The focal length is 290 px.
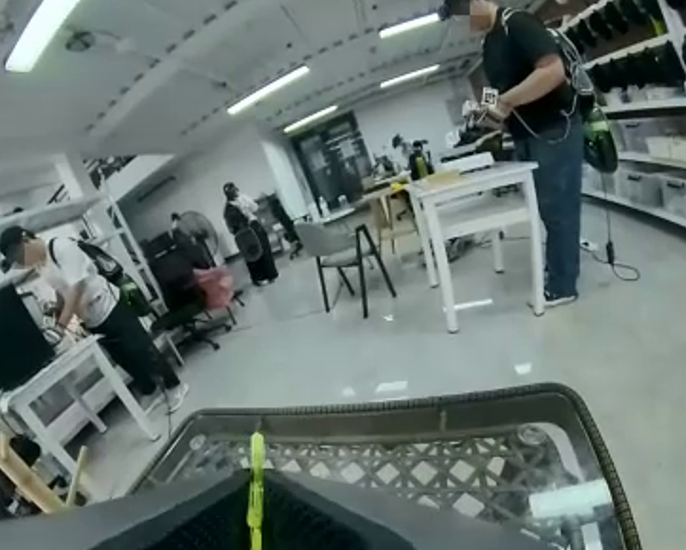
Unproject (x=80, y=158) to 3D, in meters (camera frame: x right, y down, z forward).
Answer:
(-2.828, -1.522, 2.365)

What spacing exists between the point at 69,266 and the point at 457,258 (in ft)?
9.538

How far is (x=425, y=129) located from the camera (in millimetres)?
5655

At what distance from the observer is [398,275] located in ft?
8.588

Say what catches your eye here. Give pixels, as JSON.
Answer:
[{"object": "star stick", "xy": [256, 478]}]

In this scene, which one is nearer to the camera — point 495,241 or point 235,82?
point 495,241

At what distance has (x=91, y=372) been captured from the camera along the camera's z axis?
1.962 meters

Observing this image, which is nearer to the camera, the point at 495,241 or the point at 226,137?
the point at 495,241

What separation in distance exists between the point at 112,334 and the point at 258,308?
5.391 ft

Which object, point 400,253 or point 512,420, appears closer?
point 512,420

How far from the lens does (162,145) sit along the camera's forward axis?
378.1cm

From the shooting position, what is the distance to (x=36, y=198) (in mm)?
4779

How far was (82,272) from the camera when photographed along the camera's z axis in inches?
48.77

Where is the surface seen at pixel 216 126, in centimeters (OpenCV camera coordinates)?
(-195.7, -259.4, 437.8)

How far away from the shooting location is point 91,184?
244.8 cm

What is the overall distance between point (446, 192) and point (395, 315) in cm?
89.7

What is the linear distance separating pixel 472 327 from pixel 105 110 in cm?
398.1

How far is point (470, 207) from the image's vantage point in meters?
1.675
